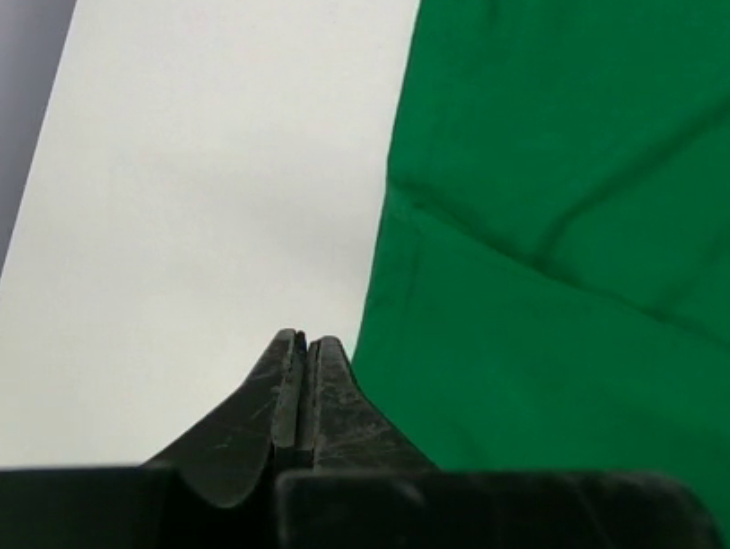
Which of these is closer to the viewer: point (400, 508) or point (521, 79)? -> point (400, 508)
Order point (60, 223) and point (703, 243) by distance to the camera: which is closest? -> point (703, 243)
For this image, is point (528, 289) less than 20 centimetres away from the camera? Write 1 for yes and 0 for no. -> 0
